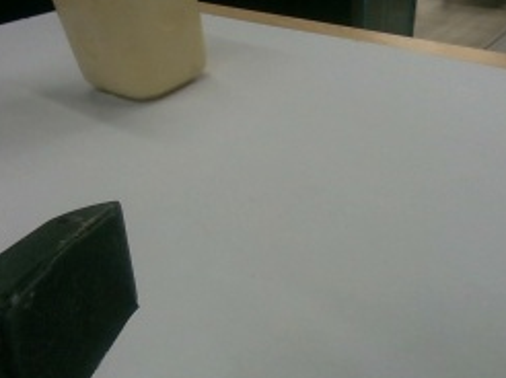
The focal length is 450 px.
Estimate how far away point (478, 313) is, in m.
0.184
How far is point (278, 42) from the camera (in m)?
0.460
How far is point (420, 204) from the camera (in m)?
0.241
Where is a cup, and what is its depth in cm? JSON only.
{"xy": [134, 33], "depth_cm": 31.6}
